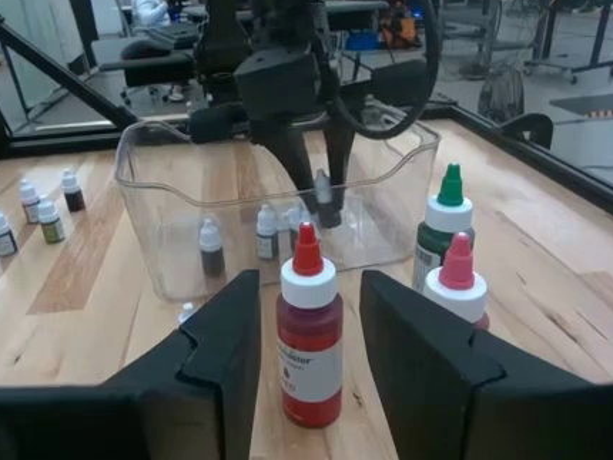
how far left right up down to get on the red bottle at <311, 306>
(A) right: 1.1cm, then down: 6.6cm
(B) right: 1.1cm, then up: 6.6cm
-> A
For the cap at <210, 234>, what's the left/right correction for the gripper?
(A) left: 5.0cm
(B) right: 5.0cm
-> A
Project the fingertip-to-red bottle at <311, 306> vector onto the approach axis: how long is it?
(A) 14.4cm
(B) 6.1cm
(C) 9.4cm
(D) 4.0cm
-> C
Along the gripper's pointing direction, how far is the fingertip plane from the cap at <210, 234>?
(A) 10.6cm
(B) 36.7cm
(C) 19.7cm
-> C
